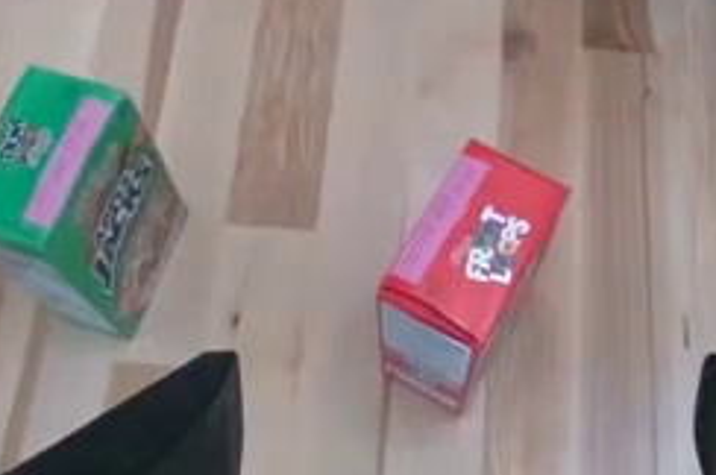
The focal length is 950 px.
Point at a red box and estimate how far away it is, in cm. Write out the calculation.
Location: (470, 256)
Opposite edges: (407, 245), (514, 300)
Apparent span = sqrt((514 - 407)^2 + (300 - 245)^2) = 120 px
Actual span ≈ 4.3 cm
Distance = focal length * actual span / apparent span = 950 * 4.3 / 120 = 34.0 cm
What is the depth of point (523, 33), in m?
0.523
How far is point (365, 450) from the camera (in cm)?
43.5
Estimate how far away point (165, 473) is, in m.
0.078
